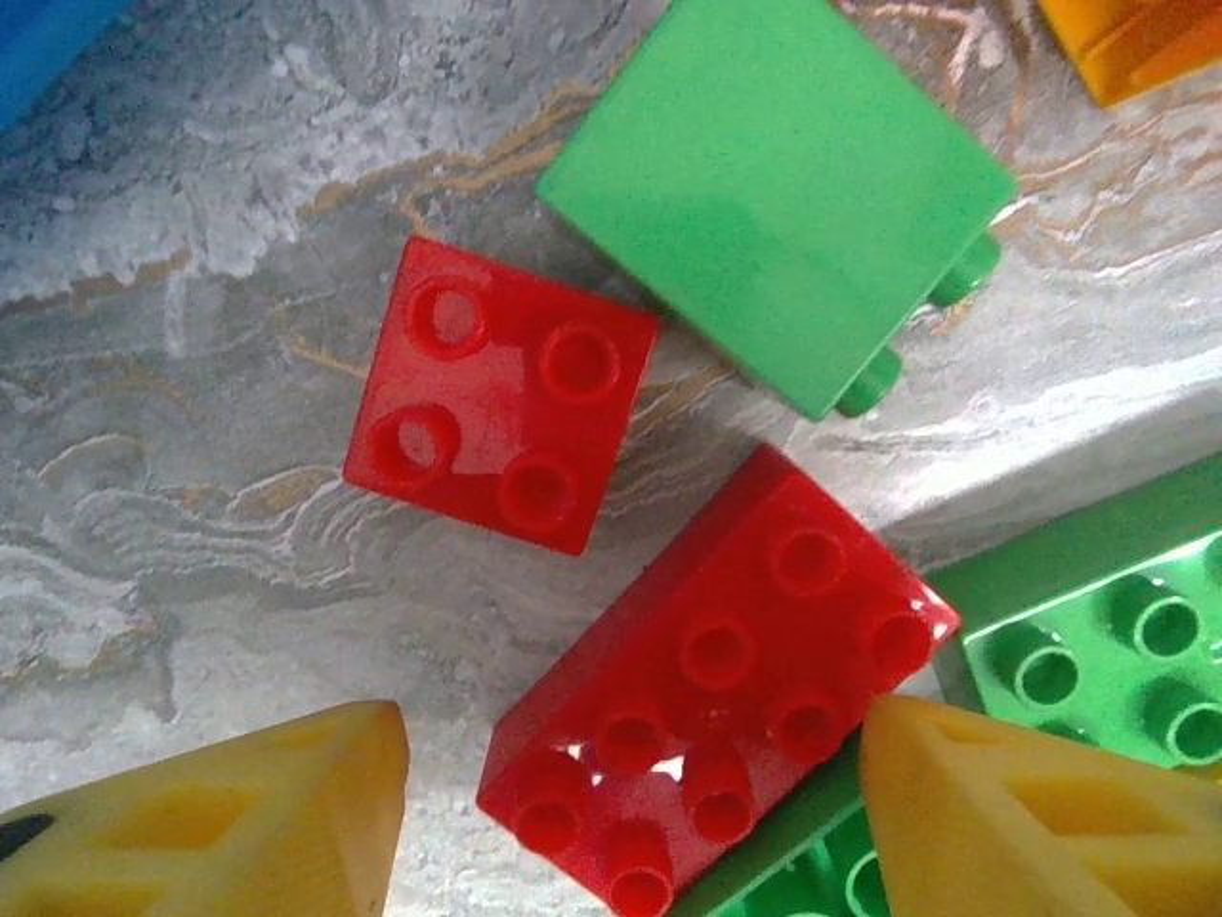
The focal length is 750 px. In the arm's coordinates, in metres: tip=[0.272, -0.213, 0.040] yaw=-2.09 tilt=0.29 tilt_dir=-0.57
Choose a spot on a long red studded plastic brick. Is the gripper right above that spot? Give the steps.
Long red studded plastic brick: at (736, 663)
Going straight down, the gripper lands at: (630, 722)
Offset right in the picture ≈ 0.013 m
Offset up in the picture ≈ 0.008 m
Picture right, in the arm's axes = (cos(yaw), sin(yaw)) = (cos(-2.09), sin(-2.09)) = (-0.496, -0.868)
Picture up, in the arm's axes = (-sin(yaw), cos(yaw)) = (0.868, -0.496)
Move = offset right * picture right + offset up * picture up = 0.013 * (-0.496, -0.868) + 0.008 * (0.868, -0.496) = (0.000, -0.015) m
Target = tip + move = (0.272, -0.213) + (0.000, -0.015) = (0.272, -0.228) m
Length of the move = sqrt(0.000^2 + (-0.015)^2) = 0.015 m
Lined up (within 0.02 m)? 0.015 < 0.02, so yes
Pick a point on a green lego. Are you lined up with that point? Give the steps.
Green lego: at (760, 167)
Going straight down, the gripper lands at: (630, 722)
Offset right in the picture ≈ 0.013 m
Offset up in the picture ≈ 0.066 m
Picture right, in the arm's axes = (cos(yaw), sin(yaw)) = (cos(-2.09), sin(-2.09)) = (-0.496, -0.868)
Picture up, in the arm's axes = (-sin(yaw), cos(yaw)) = (0.868, -0.496)
Move = offset right * picture right + offset up * picture up = 0.013 * (-0.496, -0.868) + 0.066 * (0.868, -0.496) = (0.051, -0.044) m
Target = tip + move = (0.272, -0.213) + (0.051, -0.044) = (0.323, -0.257) m
Length of the move = sqrt(0.051^2 + (-0.044)^2) = 0.067 m
Lined up (within 0.02 m)? 0.067 >= 0.02, so no
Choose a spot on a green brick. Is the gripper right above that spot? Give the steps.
Green brick: at (808, 864)
Going straight down, the gripper lands at: (630, 722)
Offset right in the picture ≈ 0.025 m
Offset up in the picture ≈ -0.025 m
Picture right, in the arm's axes = (cos(yaw), sin(yaw)) = (cos(-2.09), sin(-2.09)) = (-0.496, -0.868)
Picture up, in the arm's axes = (-sin(yaw), cos(yaw)) = (0.868, -0.496)
Move = offset right * picture right + offset up * picture up = 0.025 * (-0.496, -0.868) + (-0.025) * (0.868, -0.496) = (-0.034, -0.009) m
Target = tip + move = (0.272, -0.213) + (-0.034, -0.009) = (0.238, -0.222) m
Length of the move = sqrt((-0.034)^2 + (-0.009)^2) = 0.035 m
Lined up (within 0.02 m)? 0.035 >= 0.02, so no
